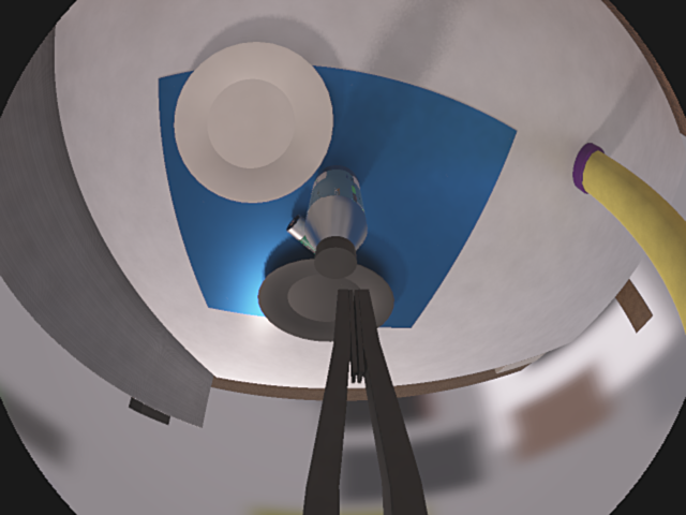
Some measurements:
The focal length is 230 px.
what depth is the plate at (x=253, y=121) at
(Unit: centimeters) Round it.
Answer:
20 centimeters.
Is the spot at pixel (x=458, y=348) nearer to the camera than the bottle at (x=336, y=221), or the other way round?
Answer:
The bottle at (x=336, y=221).
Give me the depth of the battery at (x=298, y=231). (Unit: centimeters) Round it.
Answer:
27 centimeters.
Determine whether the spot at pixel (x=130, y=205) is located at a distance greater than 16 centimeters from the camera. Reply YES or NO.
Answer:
YES.
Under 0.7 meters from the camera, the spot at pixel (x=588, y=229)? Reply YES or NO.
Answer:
YES.
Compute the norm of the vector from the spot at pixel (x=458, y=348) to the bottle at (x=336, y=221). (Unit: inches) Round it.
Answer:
24 inches.
